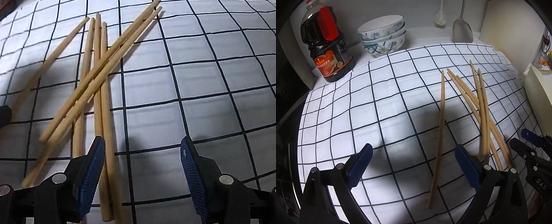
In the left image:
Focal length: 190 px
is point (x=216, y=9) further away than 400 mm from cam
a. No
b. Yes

a

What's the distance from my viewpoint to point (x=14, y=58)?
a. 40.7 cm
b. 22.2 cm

b

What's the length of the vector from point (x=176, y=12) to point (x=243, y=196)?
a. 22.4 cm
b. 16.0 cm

a

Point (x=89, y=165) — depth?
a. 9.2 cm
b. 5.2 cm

a

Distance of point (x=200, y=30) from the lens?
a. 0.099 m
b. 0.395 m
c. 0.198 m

c

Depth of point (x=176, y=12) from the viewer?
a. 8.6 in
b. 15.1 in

a

